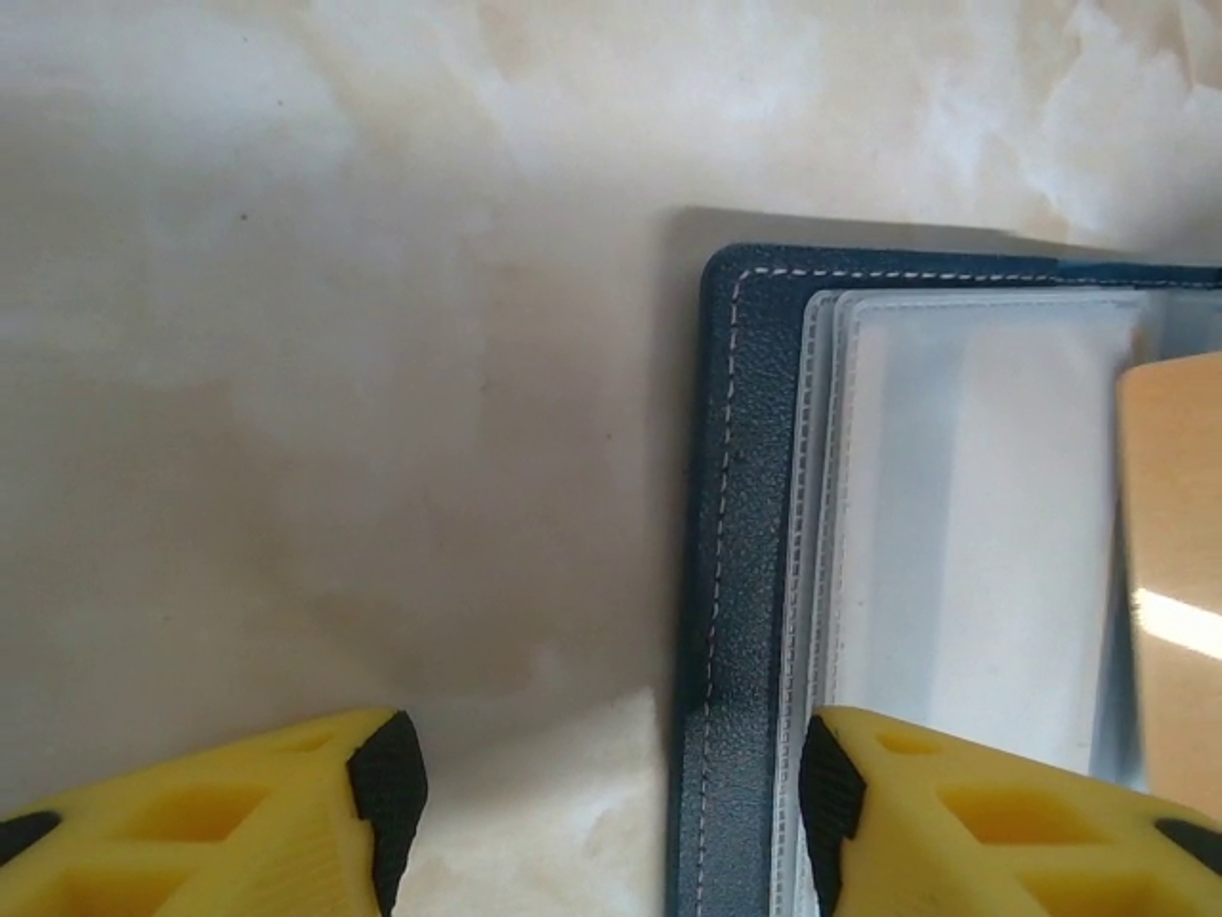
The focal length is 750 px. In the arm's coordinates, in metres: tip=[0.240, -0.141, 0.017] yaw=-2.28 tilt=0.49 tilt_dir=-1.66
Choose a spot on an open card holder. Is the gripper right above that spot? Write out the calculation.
Open card holder: pixel (736, 574)
Spot straight below the gripper: (581, 710)
Offset right in the picture ≈ 0.021 m
Offset up in the picture ≈ 0.018 m
Picture right, in the arm's axes = (cos(yaw), sin(yaw)) = (cos(-2.28), sin(-2.28)) = (-0.651, -0.759)
Picture up, in the arm's axes = (-sin(yaw), cos(yaw)) = (0.759, -0.651)
Move = offset right × picture right + offset up × picture up = 0.021 × (-0.651, -0.759) + 0.018 × (0.759, -0.651) = (0.000, -0.028) m
New position = tip + move = (0.240, -0.141) + (0.000, -0.028) = (0.240, -0.169) m
Distance to move = √(0.000² + (-0.028)²) = 0.028 m
Lined up (within 0.02 m)? 0.028 ≥ 0.02, so no
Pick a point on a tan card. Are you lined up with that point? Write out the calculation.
Tan card: pixel (1177, 574)
Spot straight below the gripper: (581, 710)
Offset right in the picture ≈ 0.103 m
Offset up in the picture ≈ 0.011 m
Picture right, in the arm's axes = (cos(yaw), sin(yaw)) = (cos(-2.28), sin(-2.28)) = (-0.651, -0.759)
Picture up, in the arm's axes = (-sin(yaw), cos(yaw)) = (0.759, -0.651)
Move = offset right × picture right + offset up × picture up = 0.103 × (-0.651, -0.759) + 0.011 × (0.759, -0.651) = (-0.059, -0.085) m
New position = tip + move = (0.240, -0.141) + (-0.059, -0.085) = (0.181, -0.226) m
Distance to move = √((-0.059)² + (-0.085)²) = 0.103 m
Lined up (within 0.02 m)? 0.103 ≥ 0.02, so no
